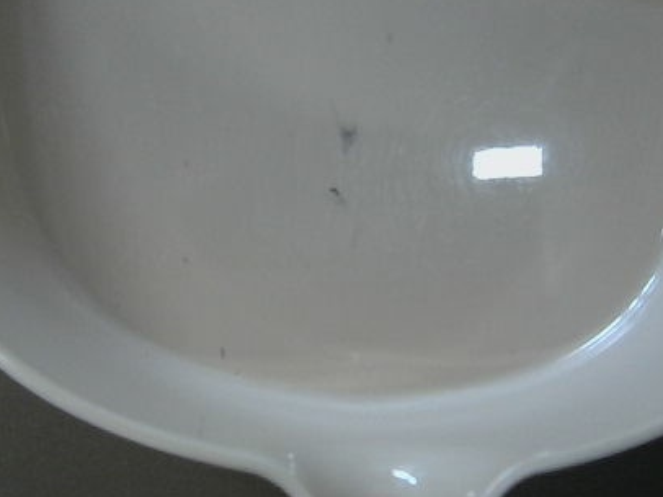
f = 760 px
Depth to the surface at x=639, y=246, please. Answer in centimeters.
Looks like 21.8 centimeters.
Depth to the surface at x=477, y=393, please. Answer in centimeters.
Looks like 19.9 centimeters.
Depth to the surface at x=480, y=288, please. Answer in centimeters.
Looks like 21.0 centimeters.
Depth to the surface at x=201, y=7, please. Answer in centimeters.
Looks like 21.3 centimeters.
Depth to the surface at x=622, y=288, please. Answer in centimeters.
Looks like 21.5 centimeters.
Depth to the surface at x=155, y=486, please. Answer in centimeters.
Looks like 20.8 centimeters.
